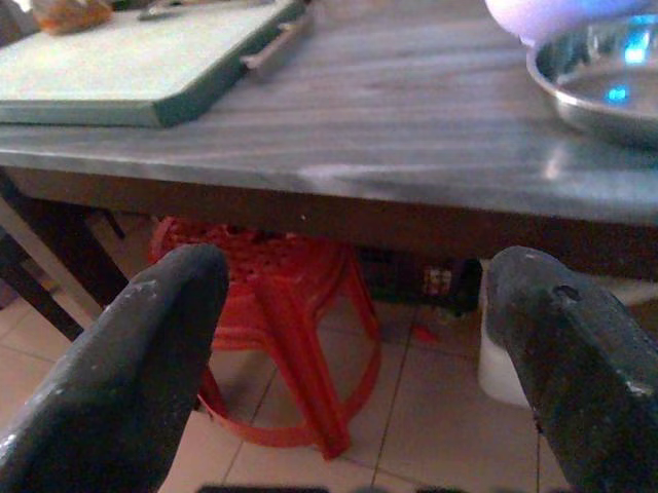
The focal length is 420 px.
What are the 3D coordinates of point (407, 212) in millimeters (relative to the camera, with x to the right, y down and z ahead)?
(45, -23, 254)

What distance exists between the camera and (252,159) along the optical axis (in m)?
0.28

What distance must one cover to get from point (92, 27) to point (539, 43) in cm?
58.9

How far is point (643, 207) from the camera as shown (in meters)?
0.20

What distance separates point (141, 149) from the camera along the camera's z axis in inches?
12.58

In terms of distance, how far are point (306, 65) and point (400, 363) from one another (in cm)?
68.1

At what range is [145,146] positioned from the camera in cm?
32.2

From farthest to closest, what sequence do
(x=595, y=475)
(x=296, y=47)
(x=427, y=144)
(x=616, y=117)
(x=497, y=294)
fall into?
(x=296, y=47) → (x=427, y=144) → (x=616, y=117) → (x=497, y=294) → (x=595, y=475)

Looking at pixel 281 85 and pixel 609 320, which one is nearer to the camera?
pixel 609 320

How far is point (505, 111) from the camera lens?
271mm

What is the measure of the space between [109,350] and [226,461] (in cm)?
87.8

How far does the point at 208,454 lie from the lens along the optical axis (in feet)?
2.73

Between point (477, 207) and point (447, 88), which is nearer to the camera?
point (477, 207)

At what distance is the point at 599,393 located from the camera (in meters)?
0.06

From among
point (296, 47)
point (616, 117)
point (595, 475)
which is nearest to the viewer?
point (595, 475)

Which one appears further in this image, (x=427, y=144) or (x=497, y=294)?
(x=427, y=144)

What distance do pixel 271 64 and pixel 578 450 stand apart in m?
0.39

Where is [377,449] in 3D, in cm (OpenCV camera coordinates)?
(8.5, 38.5, 80.6)

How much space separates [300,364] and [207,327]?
1.827 feet

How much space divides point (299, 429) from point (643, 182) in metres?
0.70

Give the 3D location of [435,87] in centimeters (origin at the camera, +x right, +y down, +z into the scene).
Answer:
(7.6, -12.2, 31.1)

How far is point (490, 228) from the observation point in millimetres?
240

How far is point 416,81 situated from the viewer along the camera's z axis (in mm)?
323
